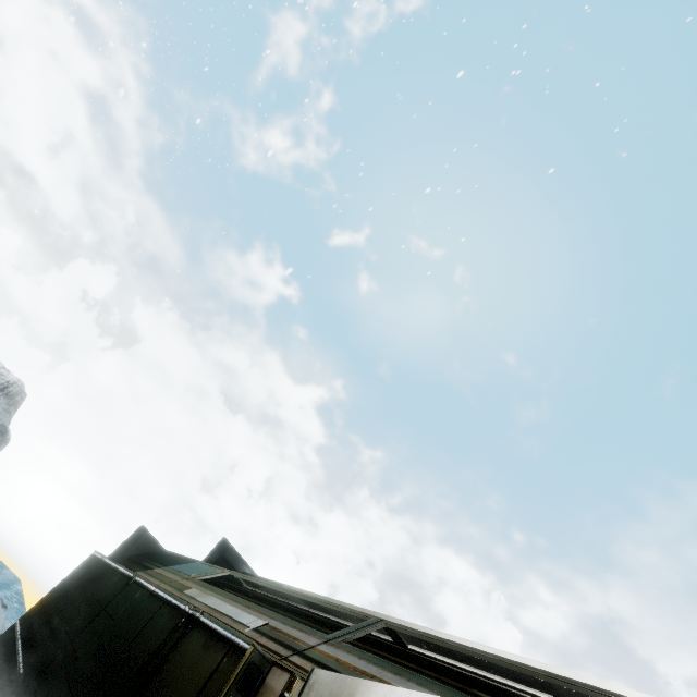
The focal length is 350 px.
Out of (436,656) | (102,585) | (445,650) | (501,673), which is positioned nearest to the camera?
(436,656)

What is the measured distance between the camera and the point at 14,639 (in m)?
5.83

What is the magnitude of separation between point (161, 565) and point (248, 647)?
521 cm

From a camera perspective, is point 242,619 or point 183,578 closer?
point 242,619

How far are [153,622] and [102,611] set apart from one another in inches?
66.1

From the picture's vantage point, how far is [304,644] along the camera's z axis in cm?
311

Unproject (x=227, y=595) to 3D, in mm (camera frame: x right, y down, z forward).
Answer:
(-1621, 3293, 4652)

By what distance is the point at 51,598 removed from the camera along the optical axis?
657 cm

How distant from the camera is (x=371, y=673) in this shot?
2582 mm

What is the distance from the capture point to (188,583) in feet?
17.5

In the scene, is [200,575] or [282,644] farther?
[200,575]

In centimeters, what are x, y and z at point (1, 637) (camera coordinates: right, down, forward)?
(-628, 523, 631)

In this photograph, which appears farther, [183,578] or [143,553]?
[143,553]

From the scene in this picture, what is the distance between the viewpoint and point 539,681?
3.90 m

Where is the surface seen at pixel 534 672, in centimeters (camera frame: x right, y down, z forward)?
(134, 234, 252)

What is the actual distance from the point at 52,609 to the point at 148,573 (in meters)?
1.71

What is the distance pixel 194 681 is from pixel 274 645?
0.66 meters

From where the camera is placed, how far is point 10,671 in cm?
488

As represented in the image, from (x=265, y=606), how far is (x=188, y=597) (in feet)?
6.48

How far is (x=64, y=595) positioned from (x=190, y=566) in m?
2.21

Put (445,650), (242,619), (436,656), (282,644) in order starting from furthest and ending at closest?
(445,650)
(242,619)
(436,656)
(282,644)

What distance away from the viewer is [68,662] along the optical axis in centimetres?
416

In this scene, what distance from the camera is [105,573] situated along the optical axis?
6.06m
